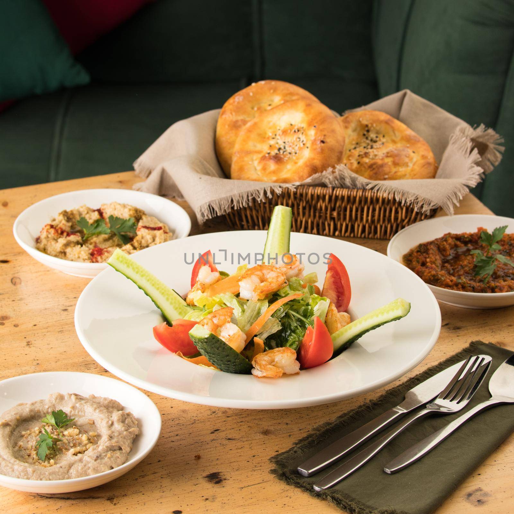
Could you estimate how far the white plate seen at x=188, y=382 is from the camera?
557 mm

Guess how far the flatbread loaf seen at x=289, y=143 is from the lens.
862 mm

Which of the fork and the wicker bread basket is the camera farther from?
the wicker bread basket

